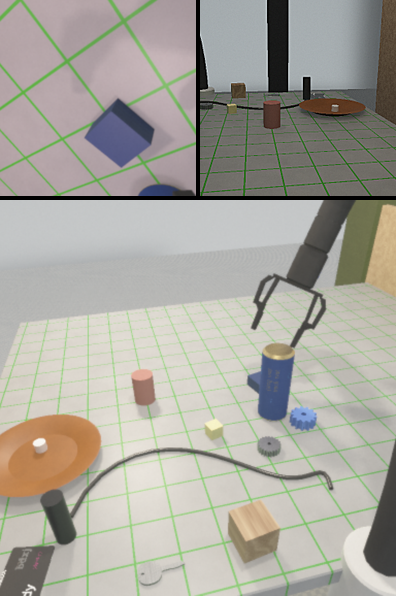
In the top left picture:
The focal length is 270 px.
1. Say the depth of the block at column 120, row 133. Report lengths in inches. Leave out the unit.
8.4
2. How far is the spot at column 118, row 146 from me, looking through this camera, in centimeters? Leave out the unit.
21.9
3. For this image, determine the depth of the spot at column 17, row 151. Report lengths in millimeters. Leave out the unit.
290
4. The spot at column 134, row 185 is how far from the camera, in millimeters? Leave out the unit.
263
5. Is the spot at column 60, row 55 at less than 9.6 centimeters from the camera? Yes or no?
No.
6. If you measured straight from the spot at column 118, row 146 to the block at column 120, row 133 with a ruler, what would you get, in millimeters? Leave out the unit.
12
